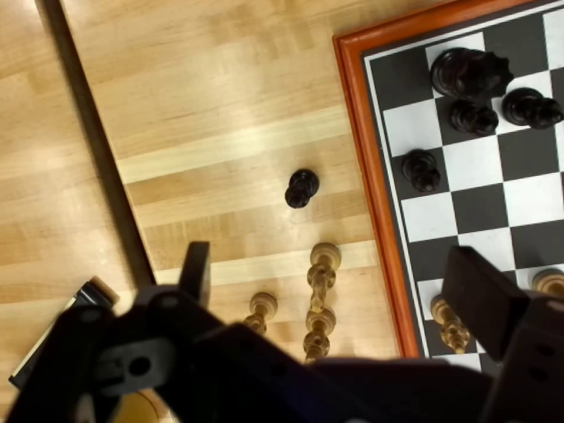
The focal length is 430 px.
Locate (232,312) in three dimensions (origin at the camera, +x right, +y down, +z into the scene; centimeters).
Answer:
(-5.6, 11.3, 48.1)

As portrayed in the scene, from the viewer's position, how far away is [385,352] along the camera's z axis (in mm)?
456

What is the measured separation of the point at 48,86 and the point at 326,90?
291 mm

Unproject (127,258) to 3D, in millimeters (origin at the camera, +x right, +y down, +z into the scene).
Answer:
(-182, 55, 496)

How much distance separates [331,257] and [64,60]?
338 millimetres

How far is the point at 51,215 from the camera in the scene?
49.0 cm

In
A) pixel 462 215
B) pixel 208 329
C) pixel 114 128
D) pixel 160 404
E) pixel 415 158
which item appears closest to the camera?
pixel 208 329

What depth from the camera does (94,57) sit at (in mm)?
415

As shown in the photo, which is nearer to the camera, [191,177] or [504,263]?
[504,263]

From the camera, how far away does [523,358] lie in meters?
0.09

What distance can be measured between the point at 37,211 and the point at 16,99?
129mm

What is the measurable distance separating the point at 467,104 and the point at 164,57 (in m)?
0.27

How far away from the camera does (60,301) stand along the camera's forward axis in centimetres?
52.7

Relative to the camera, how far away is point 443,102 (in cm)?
35.5

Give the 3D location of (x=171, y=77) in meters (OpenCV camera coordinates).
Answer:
(-0.106, -0.129, 0.408)

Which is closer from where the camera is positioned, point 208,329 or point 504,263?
point 208,329

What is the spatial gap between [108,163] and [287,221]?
0.706 ft

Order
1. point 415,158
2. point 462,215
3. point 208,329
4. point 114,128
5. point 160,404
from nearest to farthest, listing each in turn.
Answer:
point 208,329
point 415,158
point 462,215
point 114,128
point 160,404

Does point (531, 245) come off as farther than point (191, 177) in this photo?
No

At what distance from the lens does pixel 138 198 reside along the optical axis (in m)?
0.46

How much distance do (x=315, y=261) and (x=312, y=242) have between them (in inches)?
0.88

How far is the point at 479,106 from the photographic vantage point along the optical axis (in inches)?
12.67

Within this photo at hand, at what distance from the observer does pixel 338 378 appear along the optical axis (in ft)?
0.30
